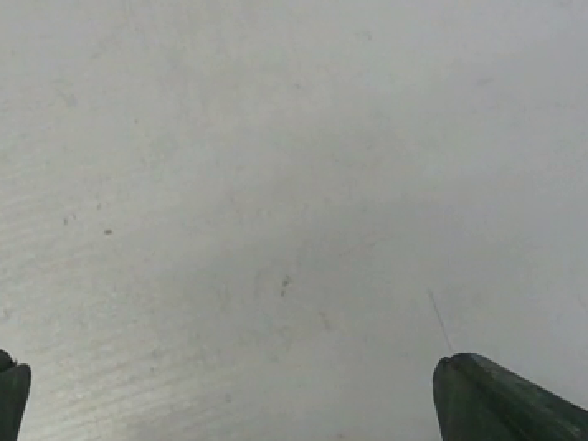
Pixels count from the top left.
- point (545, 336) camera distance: 0.235 meters
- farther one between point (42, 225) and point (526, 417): Point (42, 225)
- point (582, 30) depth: 0.274 meters
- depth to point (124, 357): 0.226 meters
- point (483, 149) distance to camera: 0.257 meters
